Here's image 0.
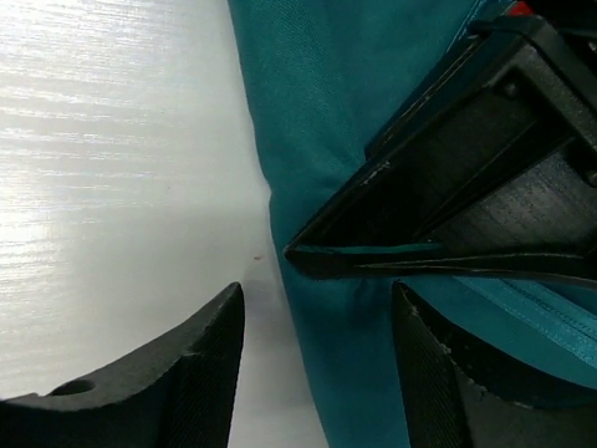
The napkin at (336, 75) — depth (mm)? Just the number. 136
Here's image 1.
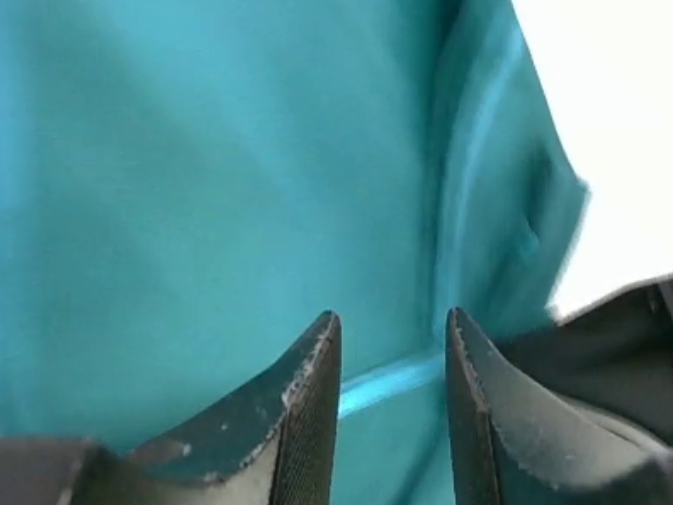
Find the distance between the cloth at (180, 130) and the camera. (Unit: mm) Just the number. 188
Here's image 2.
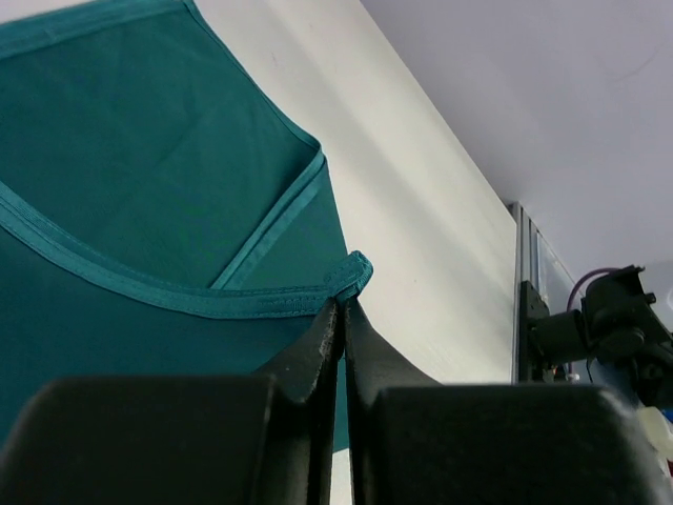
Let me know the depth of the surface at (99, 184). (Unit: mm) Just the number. 217
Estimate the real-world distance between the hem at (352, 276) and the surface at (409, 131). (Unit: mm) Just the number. 428
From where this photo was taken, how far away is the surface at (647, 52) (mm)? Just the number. 567
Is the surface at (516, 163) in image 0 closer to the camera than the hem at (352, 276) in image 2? yes
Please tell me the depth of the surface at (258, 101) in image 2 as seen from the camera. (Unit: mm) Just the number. 338
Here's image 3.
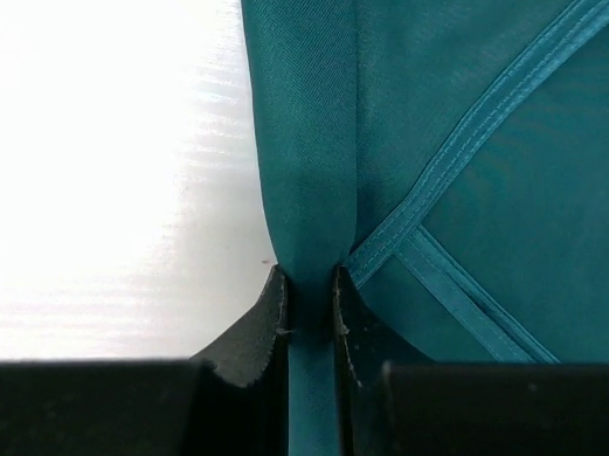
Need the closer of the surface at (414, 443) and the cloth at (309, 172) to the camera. surface at (414, 443)
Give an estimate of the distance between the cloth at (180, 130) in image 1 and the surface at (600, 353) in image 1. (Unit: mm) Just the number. 168
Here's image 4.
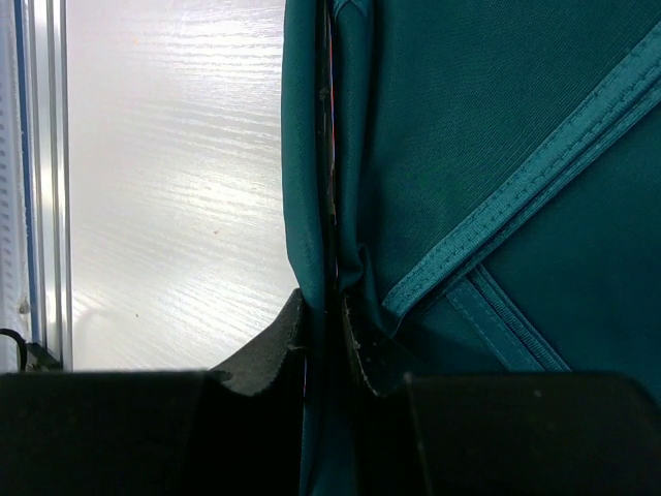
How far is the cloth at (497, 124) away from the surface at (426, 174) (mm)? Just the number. 24
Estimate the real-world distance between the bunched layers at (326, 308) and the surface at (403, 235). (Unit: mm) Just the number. 35
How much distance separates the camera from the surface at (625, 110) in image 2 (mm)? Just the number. 620
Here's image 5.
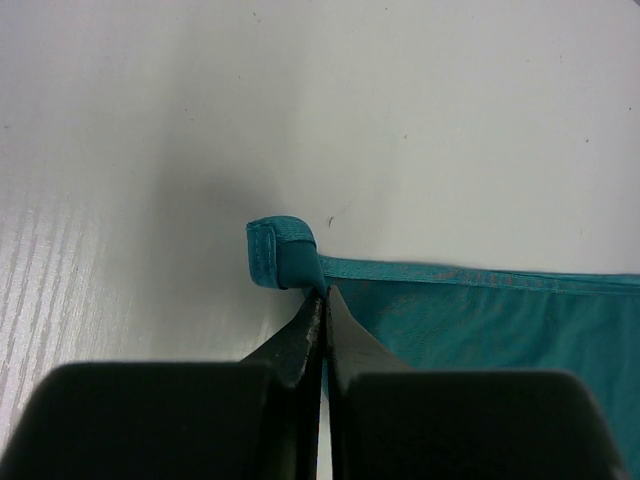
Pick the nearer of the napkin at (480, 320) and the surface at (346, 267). surface at (346, 267)
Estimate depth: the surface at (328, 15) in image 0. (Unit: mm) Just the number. 134
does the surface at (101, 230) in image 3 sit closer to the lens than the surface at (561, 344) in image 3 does yes
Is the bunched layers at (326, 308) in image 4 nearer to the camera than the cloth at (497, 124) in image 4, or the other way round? cloth
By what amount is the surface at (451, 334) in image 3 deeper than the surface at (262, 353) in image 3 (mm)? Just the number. 83
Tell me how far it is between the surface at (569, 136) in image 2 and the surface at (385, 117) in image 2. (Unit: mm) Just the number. 362
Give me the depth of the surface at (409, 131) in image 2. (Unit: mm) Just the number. 539
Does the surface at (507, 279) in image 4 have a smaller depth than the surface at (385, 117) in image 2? yes
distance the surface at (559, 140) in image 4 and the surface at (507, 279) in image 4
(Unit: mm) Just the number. 40
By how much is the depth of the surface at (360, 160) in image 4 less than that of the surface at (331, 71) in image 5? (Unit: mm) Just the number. 39
